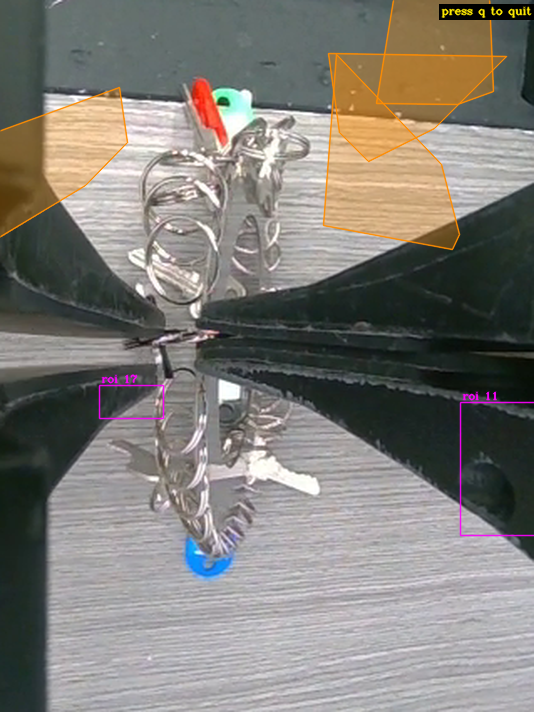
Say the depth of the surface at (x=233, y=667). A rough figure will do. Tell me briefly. Depth: 313 mm.
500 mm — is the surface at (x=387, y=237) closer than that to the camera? yep
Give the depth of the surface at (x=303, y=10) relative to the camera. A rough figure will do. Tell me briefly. 281 mm.
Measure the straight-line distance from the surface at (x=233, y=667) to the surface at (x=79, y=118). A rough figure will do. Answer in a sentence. They're about 259 mm apart.
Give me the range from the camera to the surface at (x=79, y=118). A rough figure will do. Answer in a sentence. The camera is 262 mm from the surface at (x=79, y=118).
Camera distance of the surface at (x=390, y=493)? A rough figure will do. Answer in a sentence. Its depth is about 323 mm.
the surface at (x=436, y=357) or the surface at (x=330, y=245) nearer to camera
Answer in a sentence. That would be the surface at (x=436, y=357).
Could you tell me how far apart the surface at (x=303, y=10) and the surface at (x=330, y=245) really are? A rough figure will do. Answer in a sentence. It's about 100 mm.
